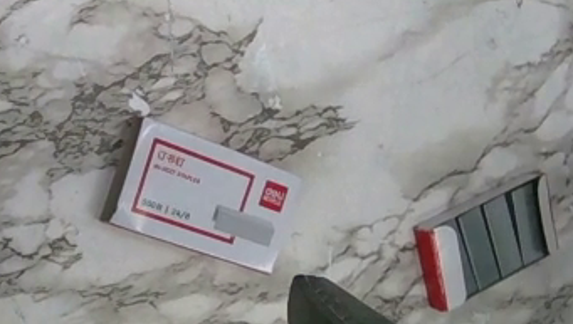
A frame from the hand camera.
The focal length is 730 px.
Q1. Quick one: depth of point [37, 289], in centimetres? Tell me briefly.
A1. Looks like 23.9cm.

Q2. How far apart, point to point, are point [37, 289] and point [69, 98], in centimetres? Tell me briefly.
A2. Somewhere around 6.7cm.

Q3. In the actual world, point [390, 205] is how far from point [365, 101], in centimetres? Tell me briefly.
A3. Roughly 4.6cm.

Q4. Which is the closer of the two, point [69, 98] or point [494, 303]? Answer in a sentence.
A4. Point [69, 98] is closer to the camera.

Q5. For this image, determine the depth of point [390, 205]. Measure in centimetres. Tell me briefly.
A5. Somewhere near 31.8cm.

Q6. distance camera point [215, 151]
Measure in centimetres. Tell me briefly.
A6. Roughly 26.1cm from the viewpoint.

